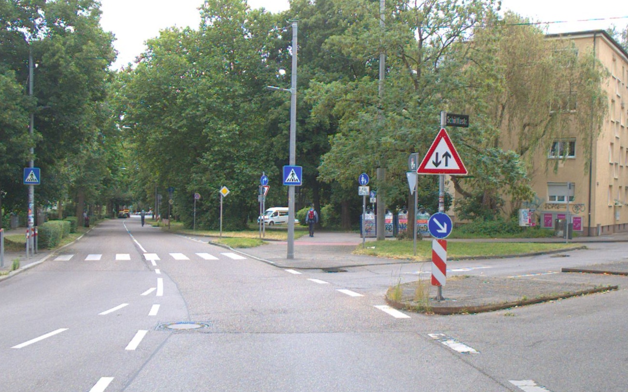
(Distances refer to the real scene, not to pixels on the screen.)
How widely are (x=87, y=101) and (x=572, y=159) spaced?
3415cm

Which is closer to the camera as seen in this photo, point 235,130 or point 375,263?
point 375,263

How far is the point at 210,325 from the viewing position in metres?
11.0

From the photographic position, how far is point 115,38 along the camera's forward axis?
3058 cm

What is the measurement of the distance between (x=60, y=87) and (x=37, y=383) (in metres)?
26.2

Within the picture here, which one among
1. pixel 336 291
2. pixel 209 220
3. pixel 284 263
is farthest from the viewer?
pixel 209 220

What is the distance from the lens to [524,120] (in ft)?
177

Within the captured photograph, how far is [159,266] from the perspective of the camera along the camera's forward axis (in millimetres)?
23481

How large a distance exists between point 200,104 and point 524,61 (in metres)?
25.0

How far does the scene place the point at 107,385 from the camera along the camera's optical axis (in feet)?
23.1

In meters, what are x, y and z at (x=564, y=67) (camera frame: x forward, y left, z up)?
(46.18, -14.76, 7.23)

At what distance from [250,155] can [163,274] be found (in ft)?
156

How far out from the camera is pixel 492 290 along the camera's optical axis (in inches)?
585

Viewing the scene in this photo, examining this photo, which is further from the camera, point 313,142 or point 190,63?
point 190,63

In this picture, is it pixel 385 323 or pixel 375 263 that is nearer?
pixel 385 323

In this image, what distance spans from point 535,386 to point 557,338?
3022mm

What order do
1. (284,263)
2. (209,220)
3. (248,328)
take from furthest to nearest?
(209,220)
(284,263)
(248,328)

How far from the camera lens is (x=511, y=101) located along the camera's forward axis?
45718 millimetres

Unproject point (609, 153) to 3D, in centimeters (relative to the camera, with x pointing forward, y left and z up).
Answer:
(5537, -2097, 288)

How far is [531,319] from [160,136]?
5206 centimetres

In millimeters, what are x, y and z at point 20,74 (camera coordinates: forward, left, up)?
(31194, 11688, 4637)

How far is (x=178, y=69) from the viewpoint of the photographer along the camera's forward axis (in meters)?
60.7

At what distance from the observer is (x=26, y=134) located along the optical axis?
28.7m
